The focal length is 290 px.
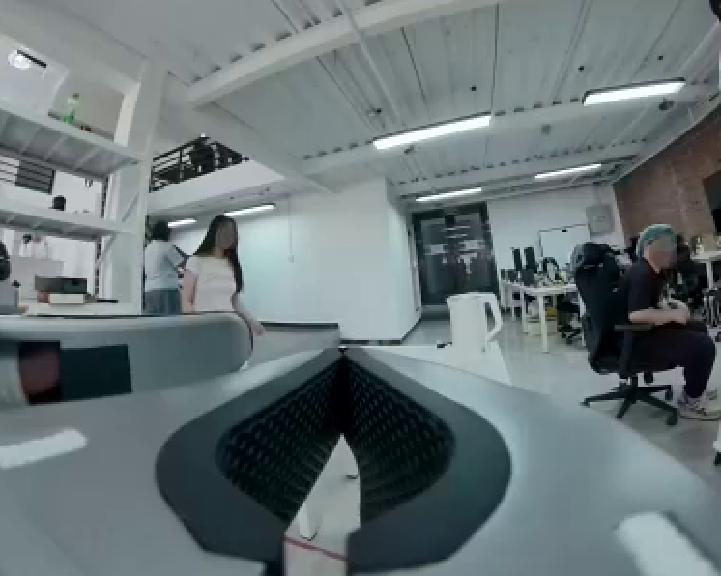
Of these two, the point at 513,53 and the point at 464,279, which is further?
the point at 464,279

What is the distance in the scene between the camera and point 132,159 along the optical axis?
133.5 centimetres

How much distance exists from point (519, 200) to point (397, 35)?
4351mm

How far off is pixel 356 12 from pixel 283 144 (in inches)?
86.91

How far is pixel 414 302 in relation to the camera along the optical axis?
590.7 centimetres

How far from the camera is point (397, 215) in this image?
531.6cm

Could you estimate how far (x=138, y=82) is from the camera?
150.9 cm

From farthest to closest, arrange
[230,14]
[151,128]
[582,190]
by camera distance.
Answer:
[582,190]
[151,128]
[230,14]

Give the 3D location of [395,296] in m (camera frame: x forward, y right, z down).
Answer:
(4.869, 0.567, 0.150)

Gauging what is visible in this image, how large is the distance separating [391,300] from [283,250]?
2231 millimetres

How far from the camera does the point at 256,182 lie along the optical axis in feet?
13.68

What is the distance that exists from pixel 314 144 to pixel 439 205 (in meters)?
3.06

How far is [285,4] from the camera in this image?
50.54 inches

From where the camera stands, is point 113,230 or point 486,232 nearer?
point 113,230

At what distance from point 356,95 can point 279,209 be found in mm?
3357

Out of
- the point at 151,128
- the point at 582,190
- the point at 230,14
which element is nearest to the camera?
the point at 230,14

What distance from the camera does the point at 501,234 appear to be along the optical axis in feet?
17.08

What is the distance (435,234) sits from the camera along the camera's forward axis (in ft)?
18.54

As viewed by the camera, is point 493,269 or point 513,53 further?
point 493,269

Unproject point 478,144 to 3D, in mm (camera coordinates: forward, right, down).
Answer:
(3764, 1765, -2028)

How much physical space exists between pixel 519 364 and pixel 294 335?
340.2 centimetres

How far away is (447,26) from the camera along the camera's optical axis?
1563 millimetres

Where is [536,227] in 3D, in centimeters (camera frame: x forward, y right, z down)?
(499.4, 331.9, -100.4)
